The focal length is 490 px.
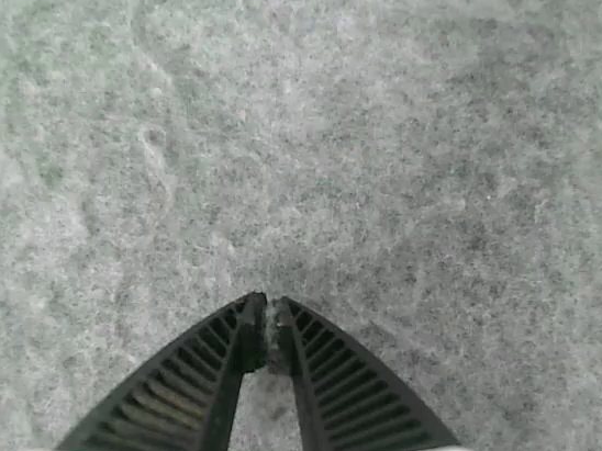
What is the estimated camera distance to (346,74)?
151 millimetres

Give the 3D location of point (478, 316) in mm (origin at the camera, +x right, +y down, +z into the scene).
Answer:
(50, 26, 139)

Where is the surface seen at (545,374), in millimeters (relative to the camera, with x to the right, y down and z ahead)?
(68, 41, 137)

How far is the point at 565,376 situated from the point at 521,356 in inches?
0.51

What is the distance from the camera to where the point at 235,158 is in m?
0.147

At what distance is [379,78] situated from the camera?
5.94 inches

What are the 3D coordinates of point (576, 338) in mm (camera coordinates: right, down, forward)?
(77, 32, 138)

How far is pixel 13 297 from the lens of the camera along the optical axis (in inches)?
5.56

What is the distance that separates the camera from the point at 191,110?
150mm

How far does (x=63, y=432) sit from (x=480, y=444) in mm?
114

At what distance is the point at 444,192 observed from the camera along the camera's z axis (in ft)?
0.476

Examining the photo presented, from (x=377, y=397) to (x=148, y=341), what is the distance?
0.074m

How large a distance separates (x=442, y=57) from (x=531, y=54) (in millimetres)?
27

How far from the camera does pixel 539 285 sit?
141 millimetres

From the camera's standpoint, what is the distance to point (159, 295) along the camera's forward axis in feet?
0.463

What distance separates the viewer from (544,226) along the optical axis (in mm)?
143

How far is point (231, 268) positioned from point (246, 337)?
0.101 ft

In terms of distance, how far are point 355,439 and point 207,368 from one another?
35 mm
